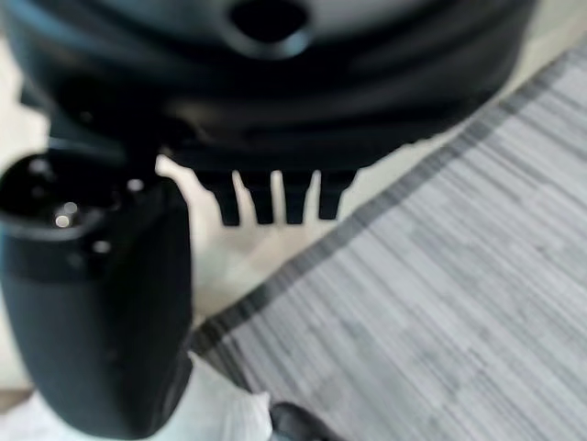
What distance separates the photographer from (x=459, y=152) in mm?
718

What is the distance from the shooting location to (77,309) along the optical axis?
7.4 centimetres

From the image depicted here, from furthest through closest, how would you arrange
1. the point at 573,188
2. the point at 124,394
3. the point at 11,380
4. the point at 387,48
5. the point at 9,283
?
the point at 573,188, the point at 11,380, the point at 124,394, the point at 9,283, the point at 387,48

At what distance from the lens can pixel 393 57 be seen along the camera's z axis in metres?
0.050

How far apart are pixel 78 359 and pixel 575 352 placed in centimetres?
75.6

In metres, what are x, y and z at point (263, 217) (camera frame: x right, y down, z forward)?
(-0.014, -0.006, 0.130)

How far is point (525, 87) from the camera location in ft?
2.485

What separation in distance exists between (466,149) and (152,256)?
0.831 metres

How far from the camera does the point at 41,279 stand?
0.068m

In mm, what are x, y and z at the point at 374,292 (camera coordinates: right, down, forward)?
(182, 139, 616)

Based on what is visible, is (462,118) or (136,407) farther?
(136,407)

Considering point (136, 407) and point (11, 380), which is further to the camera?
point (11, 380)

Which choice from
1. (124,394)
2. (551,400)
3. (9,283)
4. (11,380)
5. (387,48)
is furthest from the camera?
(551,400)

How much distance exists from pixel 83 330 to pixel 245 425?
0.475 meters

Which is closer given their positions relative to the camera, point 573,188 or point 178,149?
point 178,149

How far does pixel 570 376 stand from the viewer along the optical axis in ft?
1.624

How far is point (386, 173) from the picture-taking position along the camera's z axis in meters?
0.585

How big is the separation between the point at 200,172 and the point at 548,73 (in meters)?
1.090

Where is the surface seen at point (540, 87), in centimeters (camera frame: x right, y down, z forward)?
(68.0, -39.2, 74.8)

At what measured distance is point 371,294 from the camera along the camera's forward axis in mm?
616

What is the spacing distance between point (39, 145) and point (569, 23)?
106.6cm

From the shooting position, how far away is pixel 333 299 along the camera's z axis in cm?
62.6
